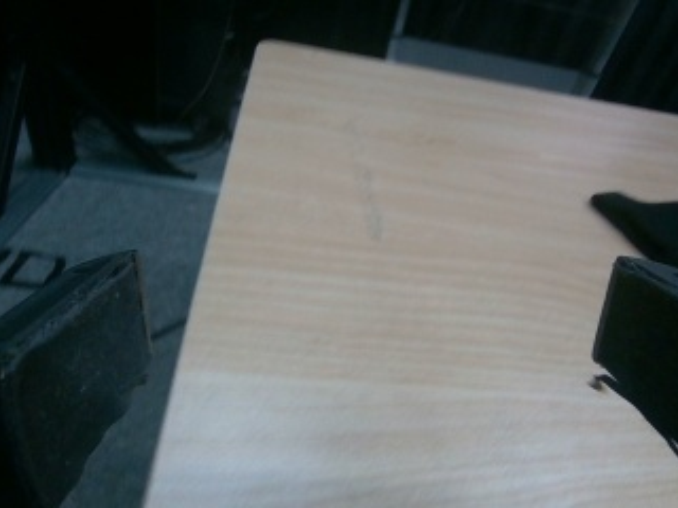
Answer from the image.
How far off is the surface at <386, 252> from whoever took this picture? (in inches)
8.9 inches.
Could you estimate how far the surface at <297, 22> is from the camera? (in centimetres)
123.7 centimetres.
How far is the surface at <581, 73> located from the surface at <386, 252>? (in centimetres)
156.8 centimetres.
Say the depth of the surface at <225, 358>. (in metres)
0.160 metres.
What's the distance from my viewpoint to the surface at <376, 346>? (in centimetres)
17.9 centimetres.
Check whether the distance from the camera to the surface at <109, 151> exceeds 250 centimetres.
No.
